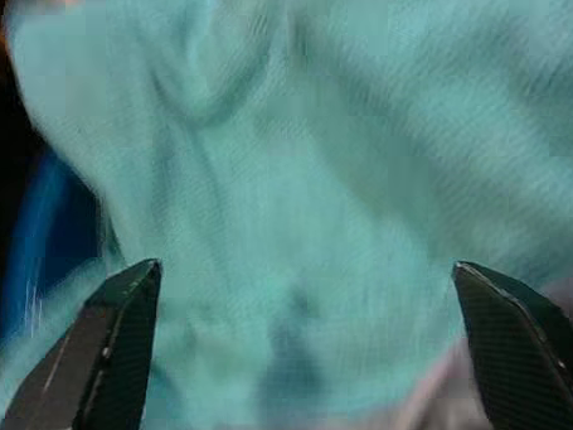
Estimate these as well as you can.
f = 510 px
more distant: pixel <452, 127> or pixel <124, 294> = pixel <452, 127>
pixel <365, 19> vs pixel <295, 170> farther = pixel <295, 170>
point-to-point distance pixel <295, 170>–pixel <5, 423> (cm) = 13.0
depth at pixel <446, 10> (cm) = 12.3
